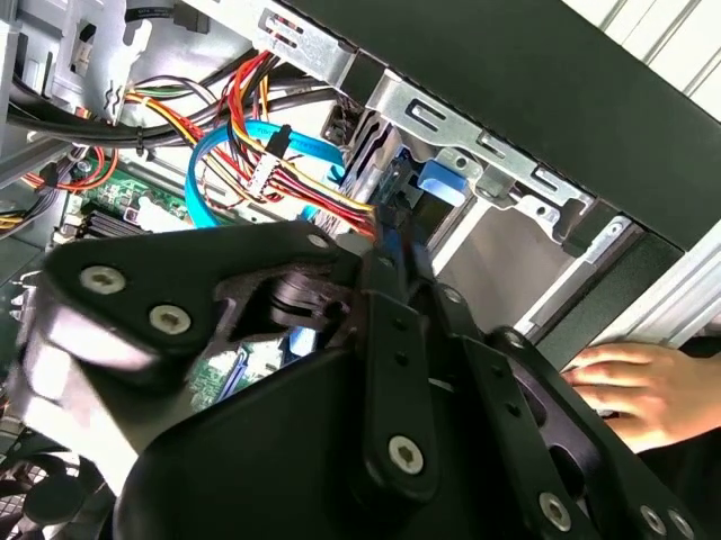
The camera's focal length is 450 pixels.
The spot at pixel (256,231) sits 105 millimeters from the camera.
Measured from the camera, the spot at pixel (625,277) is 159 millimeters away.
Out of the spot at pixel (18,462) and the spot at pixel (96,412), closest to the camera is the spot at pixel (96,412).
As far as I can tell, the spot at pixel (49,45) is 256 millimeters from the camera.
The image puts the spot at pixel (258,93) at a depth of 215 millimeters.
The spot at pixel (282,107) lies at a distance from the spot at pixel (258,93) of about 13 millimeters.
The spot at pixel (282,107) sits 221 millimeters from the camera.
